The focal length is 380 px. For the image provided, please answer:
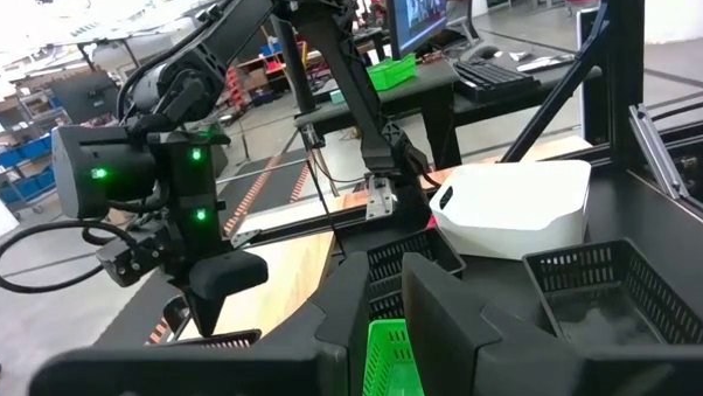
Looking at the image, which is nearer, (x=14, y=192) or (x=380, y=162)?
(x=380, y=162)

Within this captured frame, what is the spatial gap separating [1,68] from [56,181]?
483.4 centimetres

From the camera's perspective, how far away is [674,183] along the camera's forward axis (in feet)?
1.715

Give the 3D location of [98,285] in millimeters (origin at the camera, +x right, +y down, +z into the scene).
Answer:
(-1730, 599, 2559)

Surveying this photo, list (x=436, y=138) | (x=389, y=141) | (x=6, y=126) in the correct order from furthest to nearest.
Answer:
(x=6, y=126) → (x=436, y=138) → (x=389, y=141)

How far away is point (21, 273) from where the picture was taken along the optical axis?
3201 mm

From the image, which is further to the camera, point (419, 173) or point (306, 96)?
point (306, 96)

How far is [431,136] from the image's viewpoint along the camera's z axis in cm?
102.7

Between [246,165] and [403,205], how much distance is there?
309.1cm

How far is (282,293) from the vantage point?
1.724 ft

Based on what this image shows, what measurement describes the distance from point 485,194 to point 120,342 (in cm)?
64.5

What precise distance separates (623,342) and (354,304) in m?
0.407

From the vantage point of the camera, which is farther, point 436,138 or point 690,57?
point 690,57

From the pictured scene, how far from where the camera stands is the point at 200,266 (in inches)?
13.26

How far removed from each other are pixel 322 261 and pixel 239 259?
232 millimetres

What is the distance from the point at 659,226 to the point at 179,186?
569 millimetres

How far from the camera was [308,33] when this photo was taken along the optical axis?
0.520 metres

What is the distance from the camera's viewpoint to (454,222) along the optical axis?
1.717ft

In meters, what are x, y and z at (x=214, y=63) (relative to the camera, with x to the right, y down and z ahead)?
(-0.132, -0.130, 0.365)

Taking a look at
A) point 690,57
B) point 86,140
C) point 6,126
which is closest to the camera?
point 86,140

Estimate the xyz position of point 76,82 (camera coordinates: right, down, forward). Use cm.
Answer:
(-248.5, -104.5, 339.2)

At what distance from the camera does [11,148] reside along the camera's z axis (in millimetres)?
3827

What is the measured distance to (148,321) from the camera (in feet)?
2.107
